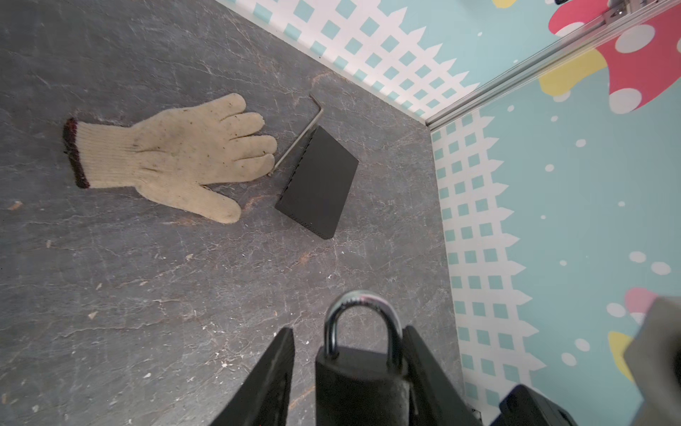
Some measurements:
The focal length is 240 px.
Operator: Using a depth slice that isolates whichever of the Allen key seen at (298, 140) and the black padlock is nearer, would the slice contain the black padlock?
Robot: Yes.
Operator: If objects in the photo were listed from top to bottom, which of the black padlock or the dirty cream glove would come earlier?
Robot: The dirty cream glove.
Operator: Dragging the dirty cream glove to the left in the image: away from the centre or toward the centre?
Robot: Away from the centre.
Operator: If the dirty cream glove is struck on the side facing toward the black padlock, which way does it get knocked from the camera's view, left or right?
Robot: Left.
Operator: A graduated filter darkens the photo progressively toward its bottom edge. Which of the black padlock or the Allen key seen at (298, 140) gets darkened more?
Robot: The black padlock.
